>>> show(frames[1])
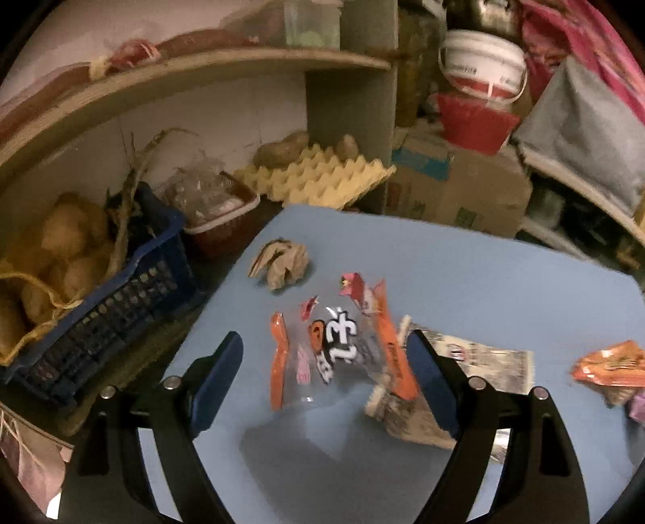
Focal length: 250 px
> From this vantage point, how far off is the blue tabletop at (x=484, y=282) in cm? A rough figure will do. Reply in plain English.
21cm, roughly.
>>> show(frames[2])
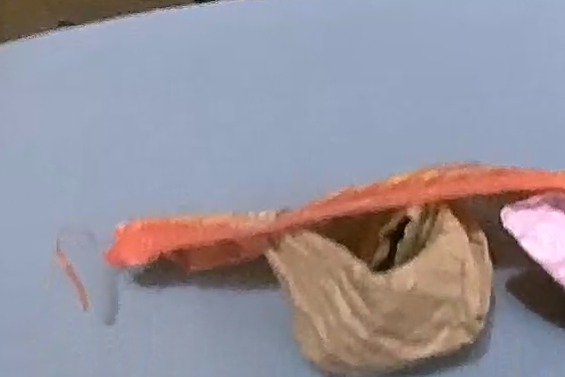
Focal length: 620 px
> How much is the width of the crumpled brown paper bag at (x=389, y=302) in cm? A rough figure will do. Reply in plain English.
Roughly 3cm.
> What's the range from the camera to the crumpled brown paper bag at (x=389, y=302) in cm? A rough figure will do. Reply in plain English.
The camera is 14cm from the crumpled brown paper bag at (x=389, y=302).
